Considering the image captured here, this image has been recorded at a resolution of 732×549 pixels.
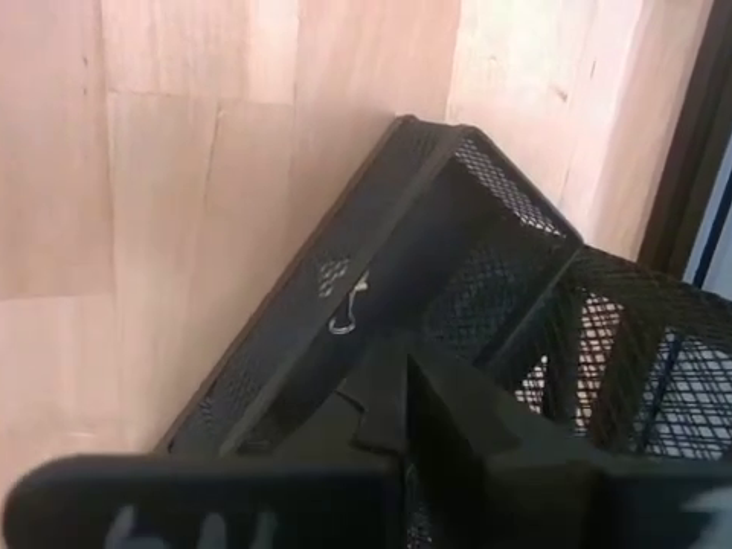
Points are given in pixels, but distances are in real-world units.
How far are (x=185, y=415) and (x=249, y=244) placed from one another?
0.06 metres

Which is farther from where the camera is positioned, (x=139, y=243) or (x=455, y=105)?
(x=455, y=105)

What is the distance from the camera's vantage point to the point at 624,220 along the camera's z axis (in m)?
0.20

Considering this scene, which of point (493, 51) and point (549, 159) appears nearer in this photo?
point (493, 51)

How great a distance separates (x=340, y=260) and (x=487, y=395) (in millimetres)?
58

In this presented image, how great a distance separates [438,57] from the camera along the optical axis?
0.469 ft

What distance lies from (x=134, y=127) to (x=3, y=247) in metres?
0.04

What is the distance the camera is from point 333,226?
0.14 m

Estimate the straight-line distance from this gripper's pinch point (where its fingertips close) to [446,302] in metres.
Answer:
0.06

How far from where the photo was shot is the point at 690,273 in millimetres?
195

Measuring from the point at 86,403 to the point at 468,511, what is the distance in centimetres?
12.1

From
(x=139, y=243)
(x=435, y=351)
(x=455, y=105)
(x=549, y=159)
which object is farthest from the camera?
(x=549, y=159)

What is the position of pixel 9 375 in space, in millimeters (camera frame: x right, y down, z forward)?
(-95, 27, 128)

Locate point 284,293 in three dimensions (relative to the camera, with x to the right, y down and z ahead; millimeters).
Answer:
(-23, 5, 140)

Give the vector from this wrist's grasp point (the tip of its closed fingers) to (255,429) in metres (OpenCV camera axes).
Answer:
(-0.032, 0.020, 0.008)

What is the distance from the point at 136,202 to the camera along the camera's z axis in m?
0.12

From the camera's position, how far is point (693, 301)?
0.12m

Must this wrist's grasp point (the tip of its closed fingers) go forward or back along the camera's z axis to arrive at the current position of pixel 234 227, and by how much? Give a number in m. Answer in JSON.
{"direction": "forward", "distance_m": 0.028}

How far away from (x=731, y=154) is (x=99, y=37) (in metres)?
0.20

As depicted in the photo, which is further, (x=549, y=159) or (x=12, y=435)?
(x=549, y=159)

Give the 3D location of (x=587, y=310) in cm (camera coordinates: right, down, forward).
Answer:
(6.2, 1.0, 14.1)

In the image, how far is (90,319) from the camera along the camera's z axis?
0.429ft

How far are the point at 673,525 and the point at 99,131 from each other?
129mm

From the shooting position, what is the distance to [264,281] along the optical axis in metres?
0.15

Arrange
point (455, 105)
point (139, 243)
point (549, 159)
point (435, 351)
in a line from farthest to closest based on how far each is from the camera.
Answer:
point (549, 159) → point (455, 105) → point (139, 243) → point (435, 351)

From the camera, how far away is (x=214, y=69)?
121 mm

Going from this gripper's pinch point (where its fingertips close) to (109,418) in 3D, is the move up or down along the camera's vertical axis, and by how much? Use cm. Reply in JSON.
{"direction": "down", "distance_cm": 2.5}
